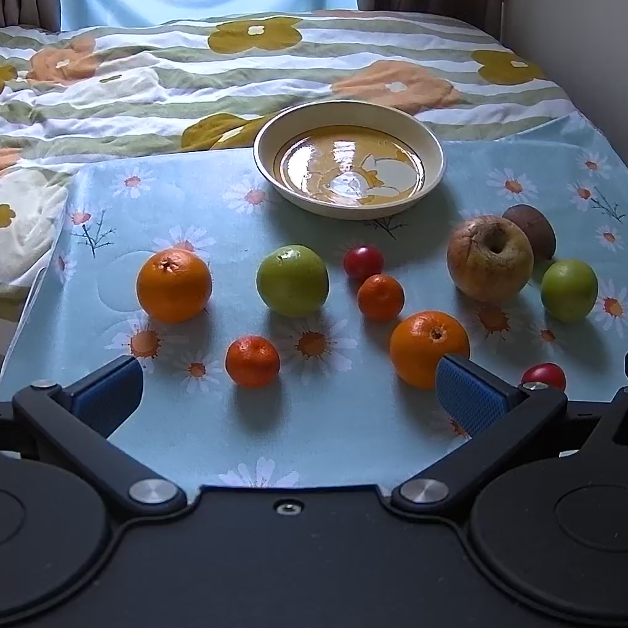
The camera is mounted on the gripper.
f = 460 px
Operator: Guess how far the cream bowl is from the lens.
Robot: 51.4 centimeters
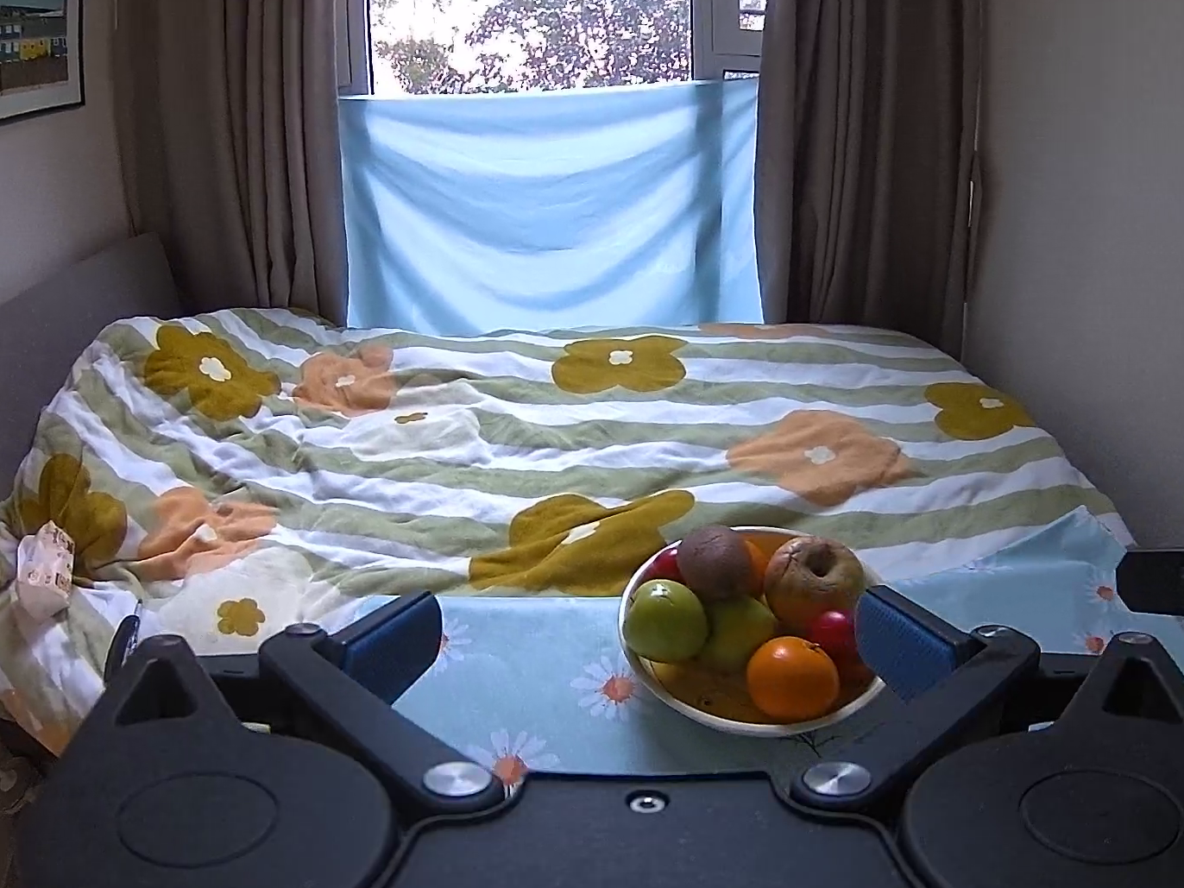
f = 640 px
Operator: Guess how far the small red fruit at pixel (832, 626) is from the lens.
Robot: 38.8 centimeters
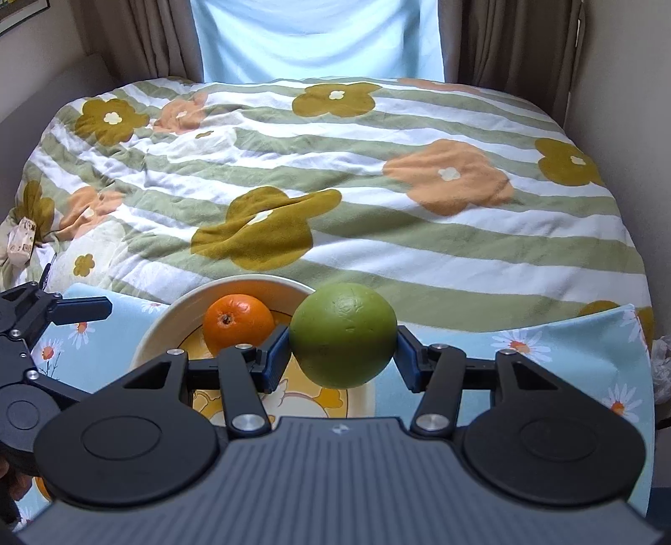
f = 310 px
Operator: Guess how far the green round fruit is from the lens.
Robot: 11.8 centimeters
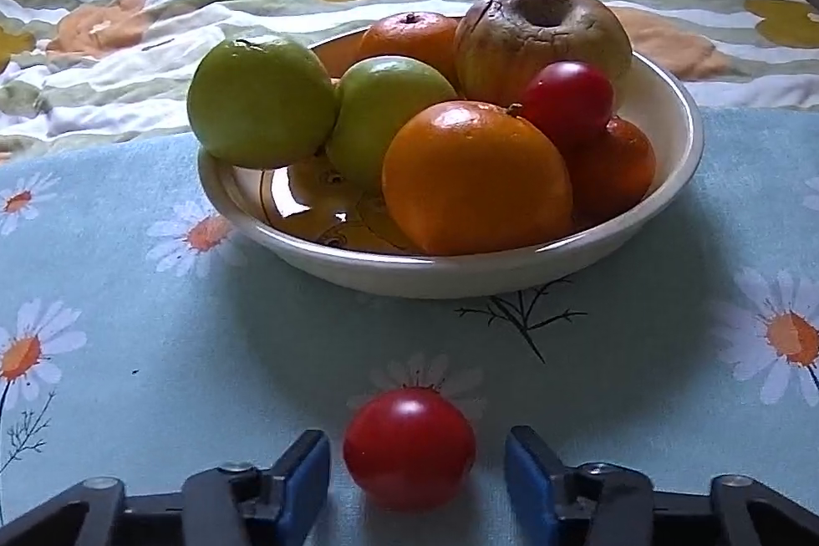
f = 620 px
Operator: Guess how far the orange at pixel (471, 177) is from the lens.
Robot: 17.4 centimeters
